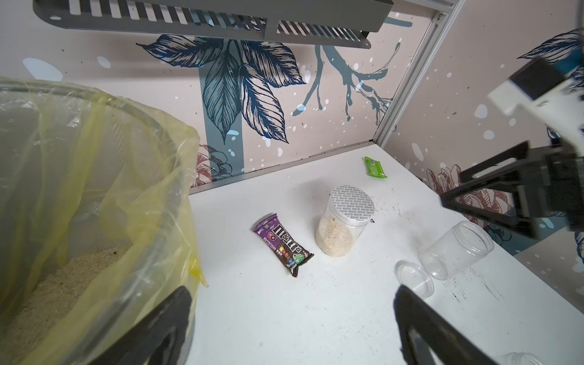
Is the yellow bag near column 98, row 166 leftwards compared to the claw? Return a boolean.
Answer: true
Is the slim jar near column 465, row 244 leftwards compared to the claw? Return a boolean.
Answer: false
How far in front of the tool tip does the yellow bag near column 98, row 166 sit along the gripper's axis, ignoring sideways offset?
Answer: Around 13.2 centimeters forward.
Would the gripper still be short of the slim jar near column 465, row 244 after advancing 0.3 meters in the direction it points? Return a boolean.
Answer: false
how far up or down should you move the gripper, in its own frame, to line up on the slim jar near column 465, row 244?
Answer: Go 18.2 centimeters down.
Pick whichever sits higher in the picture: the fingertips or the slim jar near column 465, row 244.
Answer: In the picture, the slim jar near column 465, row 244 appears higher than the fingertips.
